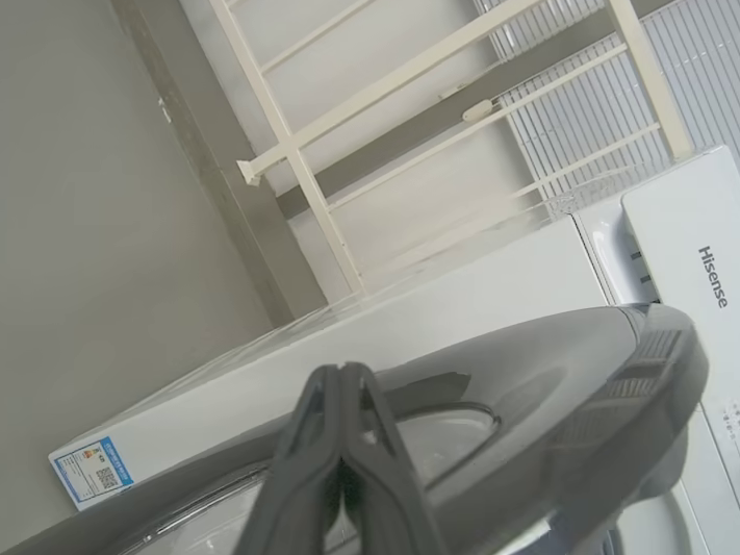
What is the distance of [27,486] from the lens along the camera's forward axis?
1.939 ft

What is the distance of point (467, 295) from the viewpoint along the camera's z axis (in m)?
0.457

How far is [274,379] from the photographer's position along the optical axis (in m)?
0.490

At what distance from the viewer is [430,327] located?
46.5cm

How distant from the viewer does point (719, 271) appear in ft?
1.402

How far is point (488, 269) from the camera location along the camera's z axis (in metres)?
0.452

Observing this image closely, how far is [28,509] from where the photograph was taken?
580mm
